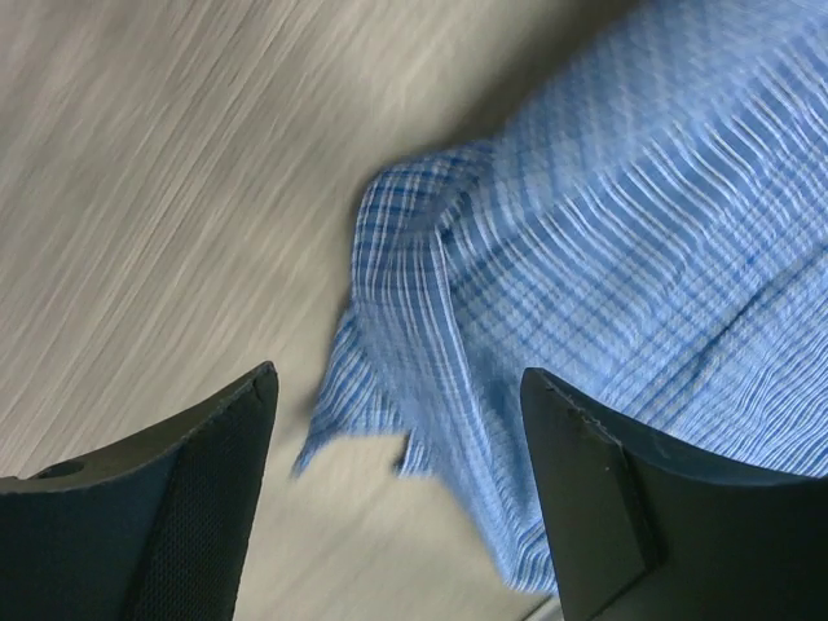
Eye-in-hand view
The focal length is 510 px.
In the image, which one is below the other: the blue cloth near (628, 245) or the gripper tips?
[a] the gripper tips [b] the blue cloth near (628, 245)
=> [a] the gripper tips
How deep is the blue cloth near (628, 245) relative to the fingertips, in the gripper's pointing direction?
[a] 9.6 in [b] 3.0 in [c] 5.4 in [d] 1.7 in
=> [b] 3.0 in
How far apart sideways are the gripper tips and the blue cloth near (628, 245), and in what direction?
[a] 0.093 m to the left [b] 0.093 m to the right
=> [b] 0.093 m to the right
